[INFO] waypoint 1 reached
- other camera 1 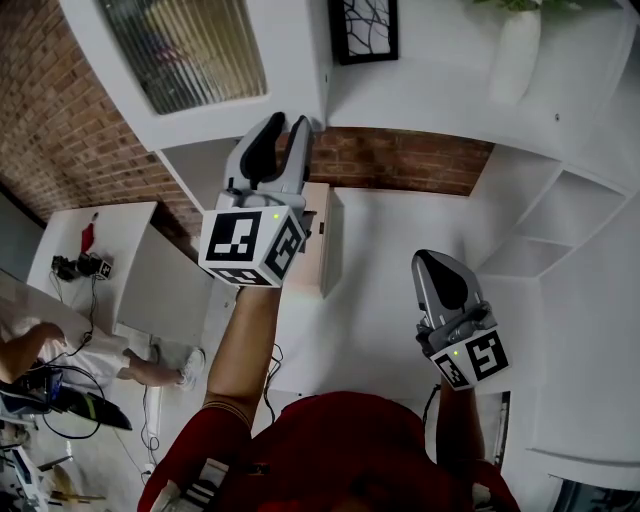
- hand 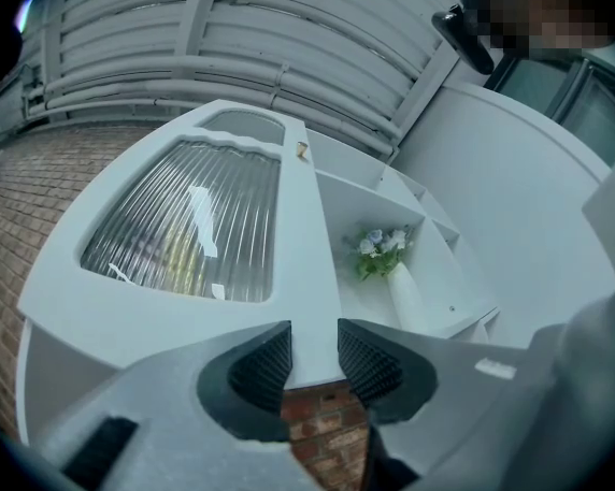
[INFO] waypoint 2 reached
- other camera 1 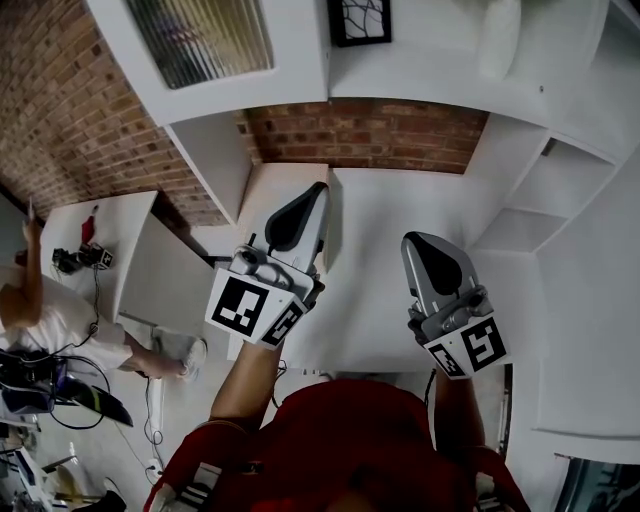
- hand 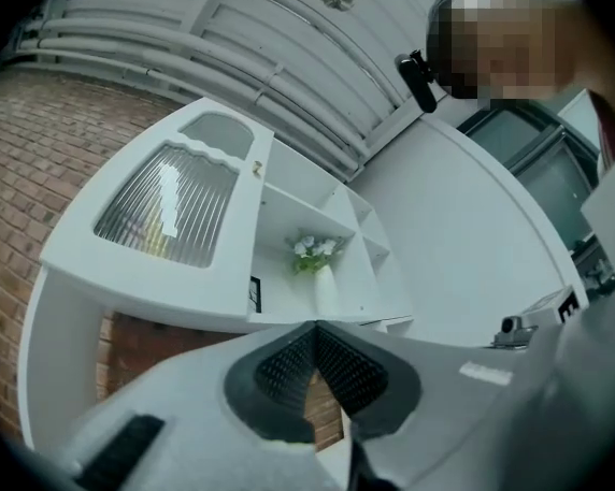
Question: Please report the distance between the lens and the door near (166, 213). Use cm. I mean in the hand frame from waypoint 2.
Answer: 20.8

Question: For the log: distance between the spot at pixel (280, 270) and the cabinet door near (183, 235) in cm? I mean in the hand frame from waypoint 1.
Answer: 9.4

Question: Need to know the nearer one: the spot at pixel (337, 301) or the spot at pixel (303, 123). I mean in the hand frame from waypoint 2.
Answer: spot at pixel (337, 301)

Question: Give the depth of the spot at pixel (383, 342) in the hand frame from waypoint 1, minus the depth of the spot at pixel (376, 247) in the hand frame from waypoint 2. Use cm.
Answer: -63.5

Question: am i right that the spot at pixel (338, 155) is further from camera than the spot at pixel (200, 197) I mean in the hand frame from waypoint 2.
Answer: yep

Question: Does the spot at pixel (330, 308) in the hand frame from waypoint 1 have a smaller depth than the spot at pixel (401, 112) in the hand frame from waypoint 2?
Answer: yep

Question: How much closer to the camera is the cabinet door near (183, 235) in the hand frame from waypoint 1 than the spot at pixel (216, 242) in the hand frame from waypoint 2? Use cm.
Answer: 10.8

